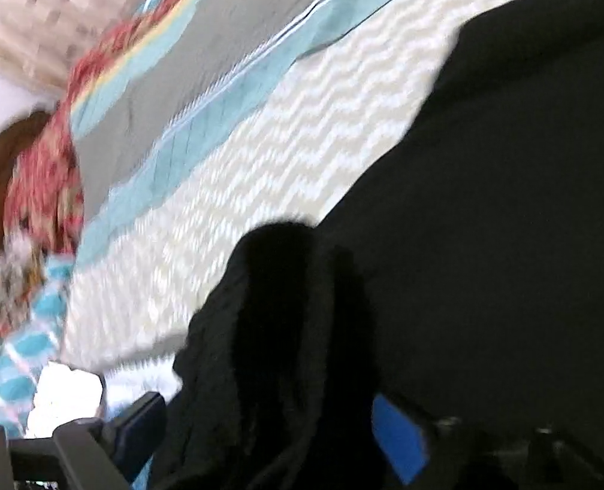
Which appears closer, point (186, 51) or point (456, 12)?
point (456, 12)

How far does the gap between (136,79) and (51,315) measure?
48.8 centimetres

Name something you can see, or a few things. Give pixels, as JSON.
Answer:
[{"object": "black pants", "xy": [577, 209]}]

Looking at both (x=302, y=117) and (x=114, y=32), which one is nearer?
(x=302, y=117)

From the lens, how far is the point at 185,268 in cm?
37.5

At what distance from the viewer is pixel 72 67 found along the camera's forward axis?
1397 millimetres

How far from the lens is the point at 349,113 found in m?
0.289

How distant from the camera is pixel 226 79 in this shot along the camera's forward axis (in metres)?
0.534

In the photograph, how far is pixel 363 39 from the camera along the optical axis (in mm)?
326

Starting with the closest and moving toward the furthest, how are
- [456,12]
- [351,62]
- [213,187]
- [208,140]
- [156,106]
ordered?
1. [456,12]
2. [351,62]
3. [213,187]
4. [208,140]
5. [156,106]

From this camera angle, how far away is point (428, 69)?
23.6cm

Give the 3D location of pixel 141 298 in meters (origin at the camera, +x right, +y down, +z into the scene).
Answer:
(-0.166, 0.053, 0.440)

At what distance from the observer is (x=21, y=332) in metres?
0.744

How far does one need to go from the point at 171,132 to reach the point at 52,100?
4.094 feet

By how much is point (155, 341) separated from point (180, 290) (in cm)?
4.7

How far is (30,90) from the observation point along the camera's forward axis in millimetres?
1448

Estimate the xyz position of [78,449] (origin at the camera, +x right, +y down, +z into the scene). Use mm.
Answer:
(-43, 39, 72)

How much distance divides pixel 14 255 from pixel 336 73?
88.2 cm
